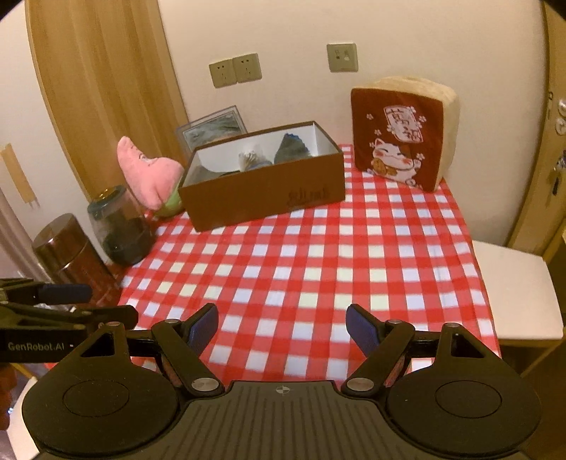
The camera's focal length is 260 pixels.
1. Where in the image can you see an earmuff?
No earmuff visible
2. Depth estimate for the point at (276, 30), please. (in inches) Number only.
23.4
3. Is the point at (428, 278) nearer to the camera than the red-checked table located at (318, 265), or the other way round?
point at (428, 278)
4. Point to the red lucky-cat cushion, then give the depth in inches.
(400, 134), 20.1 in
5. At which pixel can you see a pink plush, and how far away, in inches?
(149, 173), 22.4 in
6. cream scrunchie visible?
No
